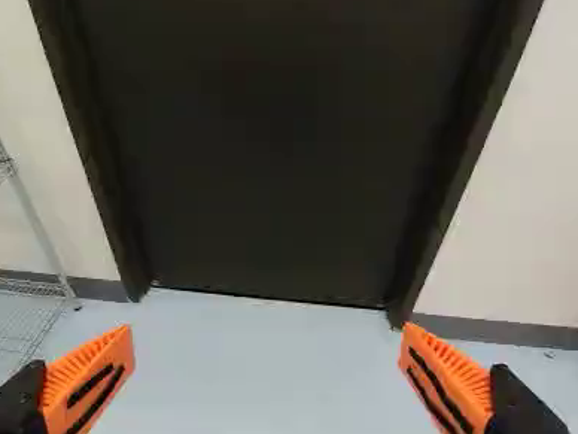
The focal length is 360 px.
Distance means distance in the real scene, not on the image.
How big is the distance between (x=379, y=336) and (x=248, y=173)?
667 millimetres

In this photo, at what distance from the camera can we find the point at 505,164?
0.89 meters

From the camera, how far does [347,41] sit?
814 mm

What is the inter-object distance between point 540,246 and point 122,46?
1176 mm

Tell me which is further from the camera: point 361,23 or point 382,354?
point 382,354

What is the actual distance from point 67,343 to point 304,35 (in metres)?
1.10

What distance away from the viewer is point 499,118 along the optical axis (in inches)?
32.89

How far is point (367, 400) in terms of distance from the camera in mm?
965

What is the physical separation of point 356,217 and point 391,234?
0.12 meters

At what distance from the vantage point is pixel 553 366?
1.12 metres

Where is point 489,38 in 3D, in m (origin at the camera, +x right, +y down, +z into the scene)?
(0.396, -0.353, 0.781)

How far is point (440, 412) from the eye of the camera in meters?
0.14

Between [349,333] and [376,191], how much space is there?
0.47 meters

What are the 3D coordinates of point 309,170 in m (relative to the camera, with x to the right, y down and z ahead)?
(0.050, -0.120, 0.986)

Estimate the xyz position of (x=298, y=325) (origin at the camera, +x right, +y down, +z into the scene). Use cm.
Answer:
(3.0, 36.5, 116.3)

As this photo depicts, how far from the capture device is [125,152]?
0.98m

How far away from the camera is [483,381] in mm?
129

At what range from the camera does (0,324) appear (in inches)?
42.41

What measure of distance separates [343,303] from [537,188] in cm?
65.1
